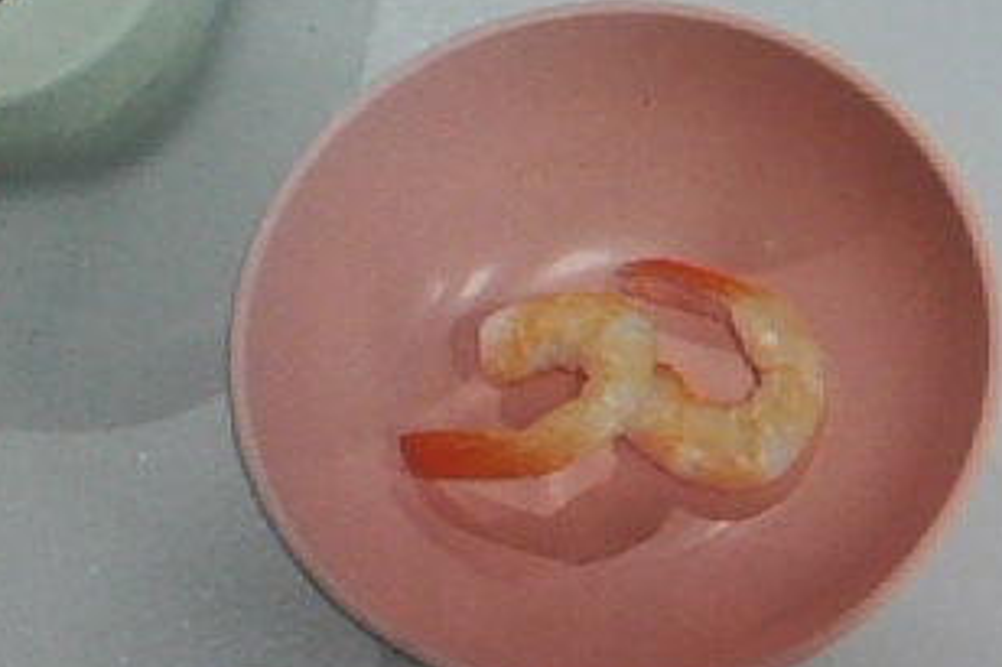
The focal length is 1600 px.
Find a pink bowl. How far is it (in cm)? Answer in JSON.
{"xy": [561, 144], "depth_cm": 32.3}
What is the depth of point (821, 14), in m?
0.38
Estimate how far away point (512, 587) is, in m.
0.31
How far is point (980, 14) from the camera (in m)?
0.38
